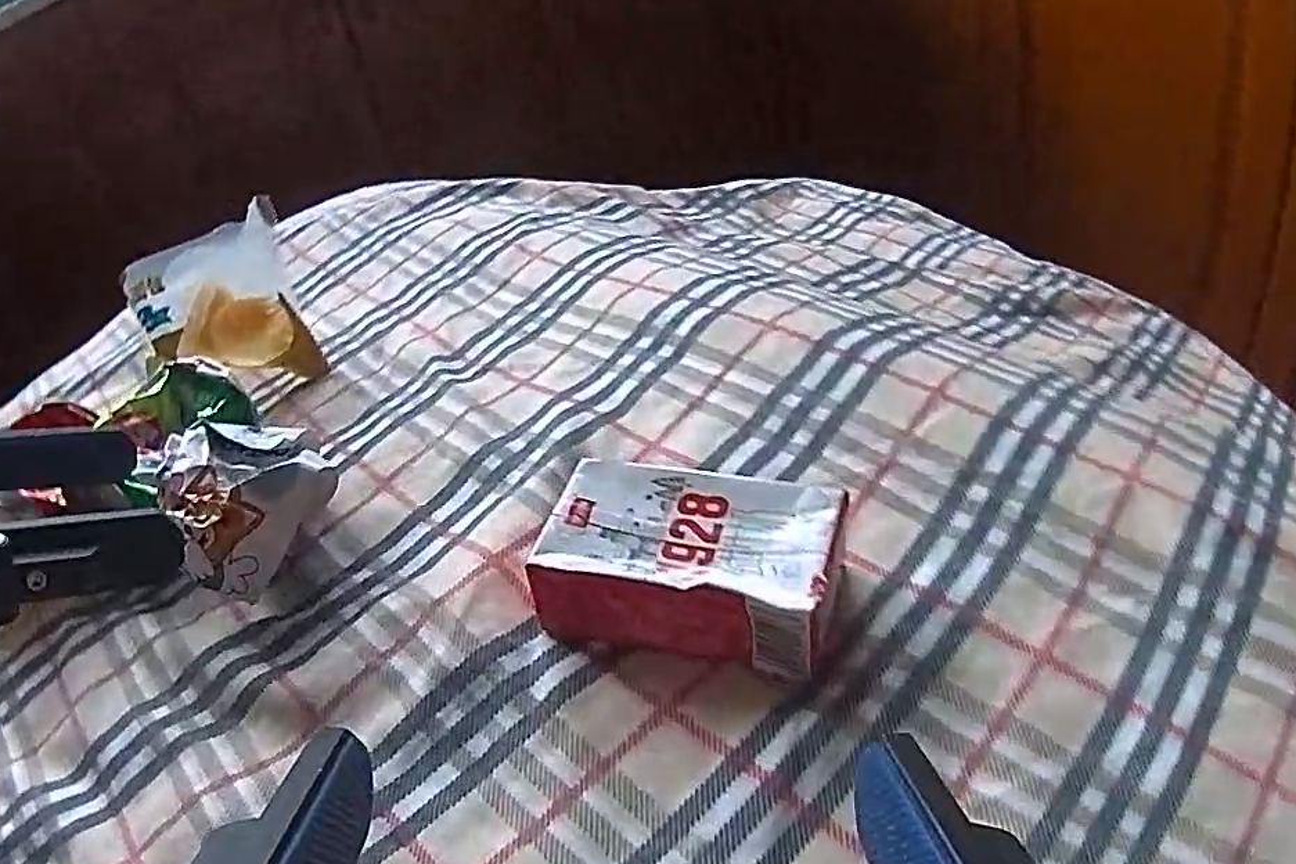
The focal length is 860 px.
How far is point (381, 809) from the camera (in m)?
0.224
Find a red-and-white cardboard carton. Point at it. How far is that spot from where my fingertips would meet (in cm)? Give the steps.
Where the fingertips would meet: at (613, 752), depth ~ 12.9 cm
Red-and-white cardboard carton: at (690, 569), depth ~ 23.0 cm
Ahead = object depth - fingertip depth = 23.0 - 12.9 = 10.1 cm
Right of the fingertips ~ 2.2 cm
Down from the fingertips ~ -2.2 cm
Distance = sqrt(ahead**2 + right**2 + down**2) = sqrt(10.1**2 + 2.2**2 + (-2.2)**2) = 10.6 cm
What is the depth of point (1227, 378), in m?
0.364
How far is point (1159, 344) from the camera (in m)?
0.392
